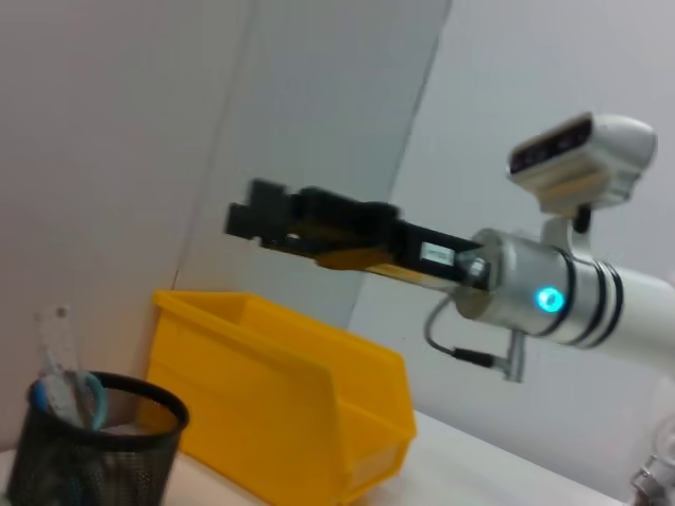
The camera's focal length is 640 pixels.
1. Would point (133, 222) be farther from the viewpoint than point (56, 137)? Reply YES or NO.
YES
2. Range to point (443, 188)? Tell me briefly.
Depth: 89.1 cm.
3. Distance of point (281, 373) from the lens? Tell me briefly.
That's 48.4 cm.
